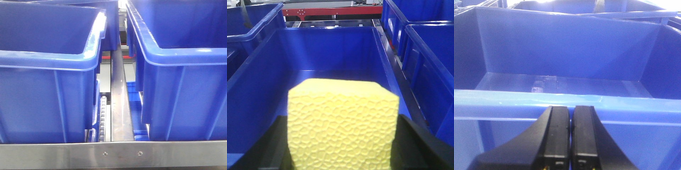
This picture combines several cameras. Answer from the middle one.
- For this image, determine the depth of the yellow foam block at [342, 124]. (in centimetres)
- approximately 8.4 centimetres
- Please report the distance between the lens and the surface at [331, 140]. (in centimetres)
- approximately 8.6 centimetres
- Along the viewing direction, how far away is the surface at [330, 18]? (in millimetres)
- approximately 1406 millimetres
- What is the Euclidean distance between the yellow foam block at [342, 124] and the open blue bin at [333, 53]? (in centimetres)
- approximately 57.0 centimetres
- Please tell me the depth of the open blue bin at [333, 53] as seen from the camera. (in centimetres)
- approximately 64.2 centimetres
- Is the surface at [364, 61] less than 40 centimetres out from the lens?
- nope
